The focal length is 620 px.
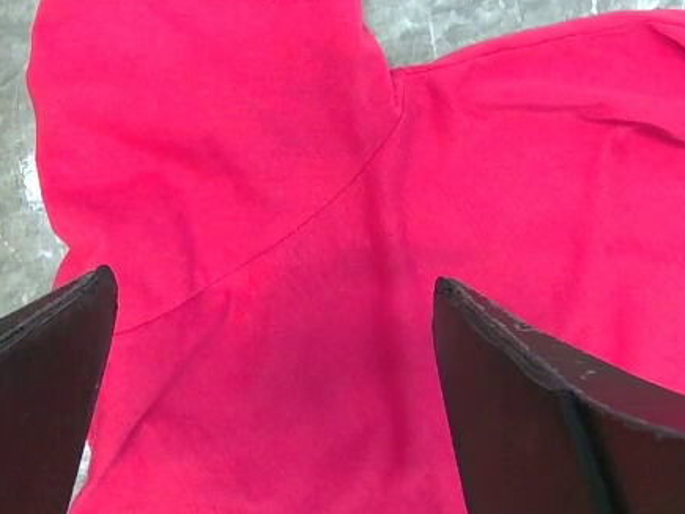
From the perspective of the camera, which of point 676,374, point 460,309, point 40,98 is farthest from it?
point 676,374

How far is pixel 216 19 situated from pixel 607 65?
7.69 inches

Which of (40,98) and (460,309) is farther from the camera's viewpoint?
(40,98)

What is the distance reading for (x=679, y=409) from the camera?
7.9 centimetres

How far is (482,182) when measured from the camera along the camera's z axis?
304 mm

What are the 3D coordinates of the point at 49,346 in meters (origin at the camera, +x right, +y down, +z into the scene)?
(-0.053, 0.016, 0.109)

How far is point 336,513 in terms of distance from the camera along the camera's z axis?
0.958ft

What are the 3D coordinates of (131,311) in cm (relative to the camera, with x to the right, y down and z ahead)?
(-9.1, 2.3, 26.1)

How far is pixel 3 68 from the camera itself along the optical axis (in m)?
0.259

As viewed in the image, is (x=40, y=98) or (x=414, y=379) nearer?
(x=40, y=98)

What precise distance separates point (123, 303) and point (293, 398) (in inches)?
3.48

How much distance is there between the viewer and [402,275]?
296mm

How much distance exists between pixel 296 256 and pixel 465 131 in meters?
0.102

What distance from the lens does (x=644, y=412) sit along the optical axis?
3.03 inches

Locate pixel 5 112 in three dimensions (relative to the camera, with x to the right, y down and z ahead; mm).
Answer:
(-151, -64, 260)

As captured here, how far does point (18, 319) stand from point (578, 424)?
0.091 m

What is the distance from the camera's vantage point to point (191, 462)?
0.275 metres

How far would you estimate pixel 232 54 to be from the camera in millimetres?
273

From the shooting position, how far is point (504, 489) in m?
0.103

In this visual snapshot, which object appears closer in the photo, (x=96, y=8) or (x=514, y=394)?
(x=514, y=394)

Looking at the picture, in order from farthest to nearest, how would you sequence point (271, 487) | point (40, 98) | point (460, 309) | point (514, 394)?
point (271, 487) > point (40, 98) > point (460, 309) > point (514, 394)

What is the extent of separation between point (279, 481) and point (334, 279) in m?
0.095

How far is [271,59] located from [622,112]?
178 millimetres
